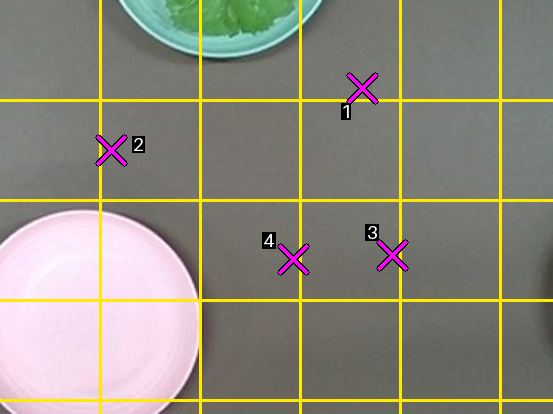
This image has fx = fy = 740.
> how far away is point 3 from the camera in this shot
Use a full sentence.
The z-distance from the camera to point 3 is 68.3 cm.
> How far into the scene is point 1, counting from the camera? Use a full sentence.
The distance from the camera to point 1 is 67.4 cm.
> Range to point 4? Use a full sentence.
The z-distance from the camera to point 4 is 66.8 cm.
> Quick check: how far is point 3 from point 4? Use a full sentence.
Point 3 and point 4 sit about 9.0 cm from each other.
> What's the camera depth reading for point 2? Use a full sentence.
In this image, the depth of point 2 is roughly 63.9 cm.
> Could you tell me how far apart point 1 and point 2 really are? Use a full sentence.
Going straight from point 1 to point 2 covers 22.8 cm.
